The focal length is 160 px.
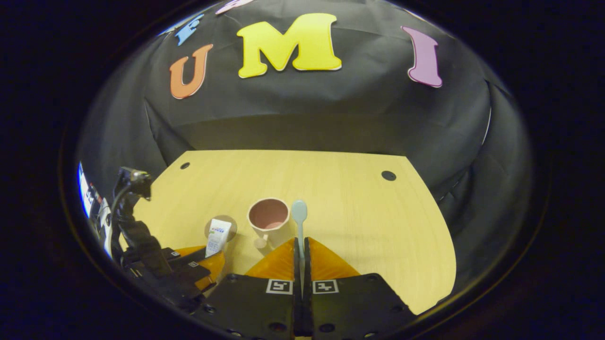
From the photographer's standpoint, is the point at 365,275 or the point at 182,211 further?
the point at 182,211

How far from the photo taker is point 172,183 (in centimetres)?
48.6

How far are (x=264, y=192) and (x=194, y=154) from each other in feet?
1.82

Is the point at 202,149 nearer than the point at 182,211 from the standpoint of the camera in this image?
No

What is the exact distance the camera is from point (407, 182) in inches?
16.02

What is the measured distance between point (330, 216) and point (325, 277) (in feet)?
0.88

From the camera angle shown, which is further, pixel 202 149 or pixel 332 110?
pixel 202 149

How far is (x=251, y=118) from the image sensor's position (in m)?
0.50

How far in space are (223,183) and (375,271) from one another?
0.49 meters

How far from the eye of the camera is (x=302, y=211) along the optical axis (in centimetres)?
13.8

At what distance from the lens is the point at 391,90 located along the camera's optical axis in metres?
0.34

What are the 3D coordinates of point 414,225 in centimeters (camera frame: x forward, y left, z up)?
(29.1, -27.5, -11.2)

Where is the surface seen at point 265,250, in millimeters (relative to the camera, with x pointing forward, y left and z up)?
(211, 53, -111)

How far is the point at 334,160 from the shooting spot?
518 mm

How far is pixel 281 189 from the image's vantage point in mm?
429

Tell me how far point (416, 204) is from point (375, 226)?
163 millimetres

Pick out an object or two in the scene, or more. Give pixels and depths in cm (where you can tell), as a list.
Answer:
- cup (269,219): 30.2 cm
- coaster (230,226)
- toothbrush (299,219): 13.7 cm

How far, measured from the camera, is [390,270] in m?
0.22
